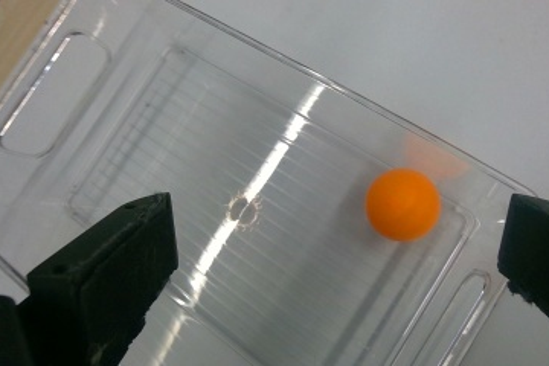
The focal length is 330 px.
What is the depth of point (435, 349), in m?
0.20
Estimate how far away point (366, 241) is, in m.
0.21
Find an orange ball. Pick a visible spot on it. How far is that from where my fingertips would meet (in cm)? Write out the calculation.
Where the fingertips would meet: pixel (336, 205), depth ~ 11.4 cm
Orange ball: pixel (403, 203), depth ~ 17.4 cm
Forward = object depth - fingertip depth = 17.4 - 11.4 = 6.0 cm
Right of the fingertips ~ 4.1 cm
Down from the fingertips ~ 0.3 cm
Straight-line distance = sqrt(forward**2 + right**2 + down**2) = sqrt(6.0**2 + 4.1**2 + 0.3**2) = 7.3 cm
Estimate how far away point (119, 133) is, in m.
0.26
